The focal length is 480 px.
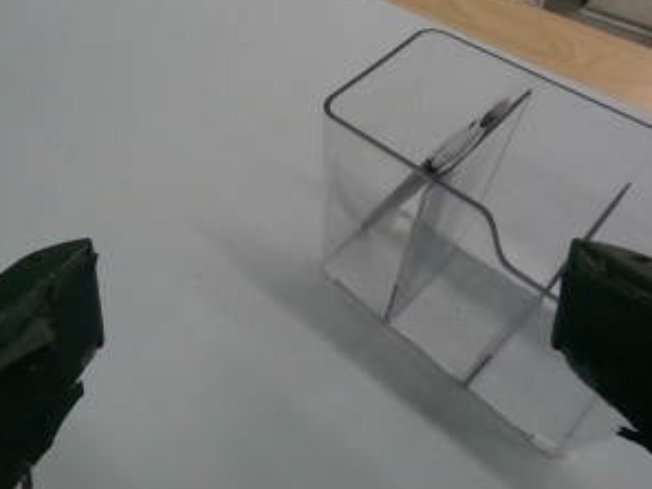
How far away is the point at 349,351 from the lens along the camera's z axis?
0.707 feet

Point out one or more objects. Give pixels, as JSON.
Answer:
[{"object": "clear divided box", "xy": [485, 250]}, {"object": "thin dark-tipped stick", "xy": [441, 157]}]

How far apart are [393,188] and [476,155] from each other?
0.032m

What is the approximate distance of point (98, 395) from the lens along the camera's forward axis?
0.654 feet

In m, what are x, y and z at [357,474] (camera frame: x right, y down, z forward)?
(0.012, 0.089, 0.189)

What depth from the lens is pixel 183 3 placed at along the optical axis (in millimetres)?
364

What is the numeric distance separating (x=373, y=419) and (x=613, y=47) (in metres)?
0.336

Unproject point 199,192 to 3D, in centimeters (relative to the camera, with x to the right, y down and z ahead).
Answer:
(-7.1, -2.9, 26.2)

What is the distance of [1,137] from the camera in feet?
0.926

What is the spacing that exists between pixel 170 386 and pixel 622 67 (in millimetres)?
368

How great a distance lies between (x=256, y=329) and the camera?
219mm

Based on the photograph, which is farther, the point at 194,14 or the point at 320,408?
the point at 194,14

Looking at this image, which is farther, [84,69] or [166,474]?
[84,69]

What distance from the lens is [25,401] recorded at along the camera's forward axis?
6.3 cm

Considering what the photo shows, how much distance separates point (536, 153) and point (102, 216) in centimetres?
21.1

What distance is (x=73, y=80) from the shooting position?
1.025ft

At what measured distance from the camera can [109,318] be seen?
21.9 centimetres
